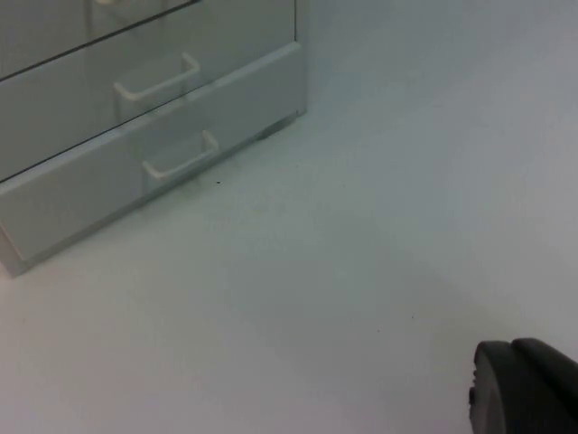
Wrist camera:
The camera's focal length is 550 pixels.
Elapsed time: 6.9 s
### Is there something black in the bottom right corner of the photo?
Yes, a dark object is partly in view in the bottom right corner.

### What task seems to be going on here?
Possibly approaching a drawer, but it's unclear.

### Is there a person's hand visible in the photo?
No, there isn't.

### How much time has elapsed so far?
The elapsed time is 6.9 seconds.

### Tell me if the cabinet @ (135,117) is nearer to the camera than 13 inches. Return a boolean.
False

